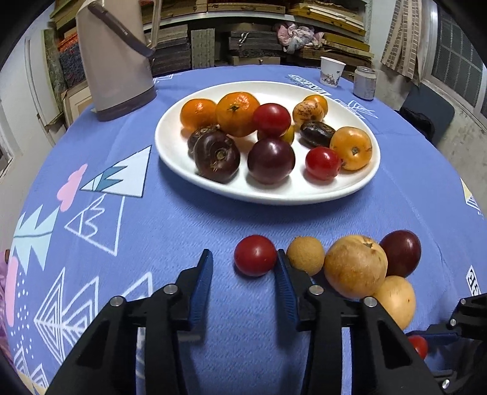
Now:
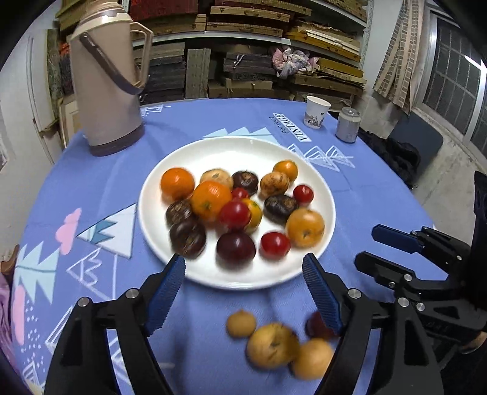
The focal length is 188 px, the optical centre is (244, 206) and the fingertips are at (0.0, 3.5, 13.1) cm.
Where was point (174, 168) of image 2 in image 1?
[196, 99]
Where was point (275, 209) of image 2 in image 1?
[314, 133]
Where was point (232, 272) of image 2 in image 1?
[273, 191]
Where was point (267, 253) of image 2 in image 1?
[314, 171]
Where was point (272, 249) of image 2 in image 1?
[320, 165]
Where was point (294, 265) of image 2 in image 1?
[348, 183]
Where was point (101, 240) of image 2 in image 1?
[108, 186]
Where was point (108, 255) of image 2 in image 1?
[115, 199]
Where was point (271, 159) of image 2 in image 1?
[297, 99]
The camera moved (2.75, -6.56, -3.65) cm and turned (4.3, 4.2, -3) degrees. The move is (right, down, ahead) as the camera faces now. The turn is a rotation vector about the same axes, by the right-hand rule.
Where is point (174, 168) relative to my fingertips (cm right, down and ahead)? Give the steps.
In image 1: (196, 99)
Lens distortion: too large to triangulate
Depth by eye ~ 23.0 cm
Right of the camera ~ -9.1 cm
Down from the camera ~ -5.1 cm
Offset = (right, down, depth) - fingertips = (-9.1, -5.1, 23.0) - (0.0, 3.5, 13.1) = (-9.1, -8.6, 9.9) cm
If I closed now, would that point be between the fingertips? no
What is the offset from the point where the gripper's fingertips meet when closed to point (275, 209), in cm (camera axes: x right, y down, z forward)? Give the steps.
In image 1: (314, 133)
Lens distortion: too large to triangulate
Depth by eye ~ 22.9 cm
Right of the camera = (x - centre x) * depth / focal length = (275 - 244) * 22.9 / 188 = 3.8 cm
Down from the camera = (y - centre y) * depth / focal length = (209 - 206) * 22.9 / 188 = 0.4 cm
Offset = (right, down, depth) - fingertips = (3.8, 0.4, 22.9) - (0.0, 3.5, 13.1) = (3.8, -3.1, 9.8) cm
If I closed now, would that point be between the fingertips? no
